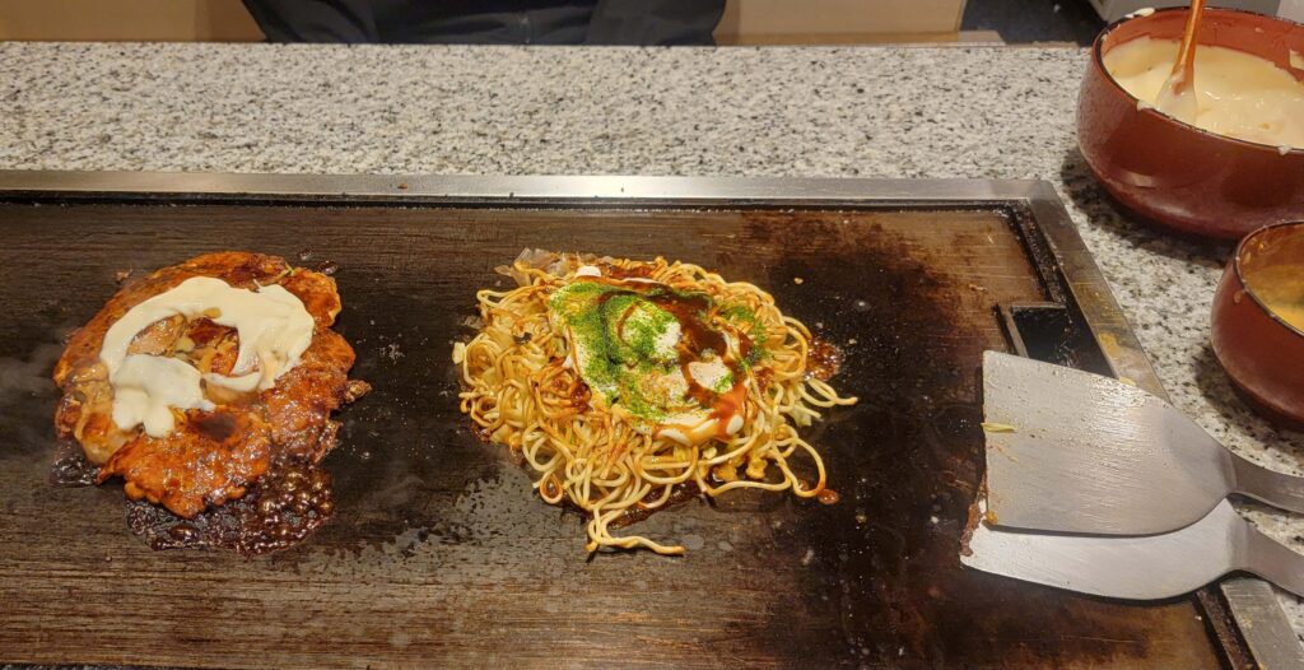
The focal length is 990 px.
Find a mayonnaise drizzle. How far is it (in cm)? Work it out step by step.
Location: (177, 378)
Edges: (112, 386), (306, 311)
Apparent size = √((306 - 112)² + (386 - 311)²) = 208 px
Physical size ≈ 13.4 cm
Depth = focal length × physical size / apparent size = 990 × 13.4 / 208 = 63.8 cm
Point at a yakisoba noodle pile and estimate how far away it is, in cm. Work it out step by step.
Location: (642, 385)
Edges: (453, 353), (853, 400)
Apparent size = √((853 - 453)² + (400 - 353)²) = 403 px
Physical size ≈ 25.3 cm
Depth = focal length × physical size / apparent size = 990 × 25.3 / 403 = 62.2 cm
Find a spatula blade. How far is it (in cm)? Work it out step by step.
Location: (1114, 558)
Edges: (960, 561), (1232, 555)
Apparent size = √((1232 - 960)² + (561 - 555)²) = 272 px
Physical size ≈ 15.1 cm
Depth = focal length × physical size / apparent size = 990 × 15.1 / 272 = 55.0 cm
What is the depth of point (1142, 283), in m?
0.728
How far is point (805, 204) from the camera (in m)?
0.746
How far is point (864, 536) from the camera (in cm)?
56.8
